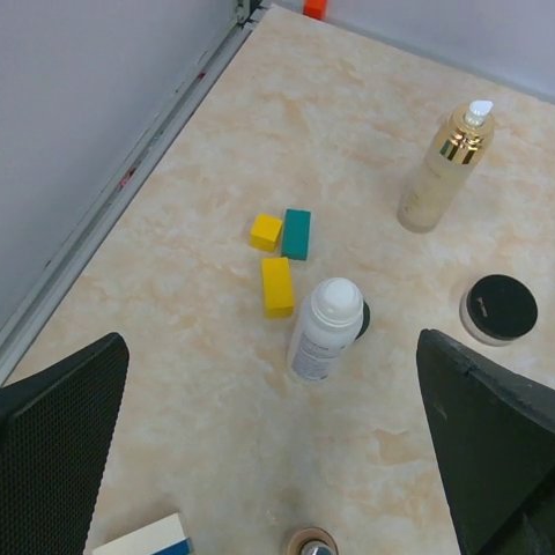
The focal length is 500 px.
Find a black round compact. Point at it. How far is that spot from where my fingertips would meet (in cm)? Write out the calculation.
Where the fingertips would meet: at (271, 342), depth ≈ 14.9 cm
Black round compact: at (500, 312), depth ≈ 44.8 cm
Forward = object depth - fingertip depth = 44.8 - 14.9 = 29.9 cm
Right of the fingertips ≈ 20.6 cm
Down from the fingertips ≈ 1.2 cm
Distance = sqrt(forward^2 + right^2 + down^2) = sqrt(29.9^2 + 20.6^2 + 1.2^2) = 36.3 cm
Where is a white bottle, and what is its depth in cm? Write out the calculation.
Pixel: (330, 318)
Edges: (299, 310), (347, 345)
Size in the image = sqrt((347 - 299)^2 + (345 - 310)^2) = 59 px
Real size ≈ 3.9 cm
Depth = focal length * real size / size in the image = 500 * 3.9 / 59 = 33.1 cm
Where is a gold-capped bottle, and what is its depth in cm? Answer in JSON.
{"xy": [463, 139], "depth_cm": 39.4}
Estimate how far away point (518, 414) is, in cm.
8.7
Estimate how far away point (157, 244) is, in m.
0.491
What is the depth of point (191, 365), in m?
0.441
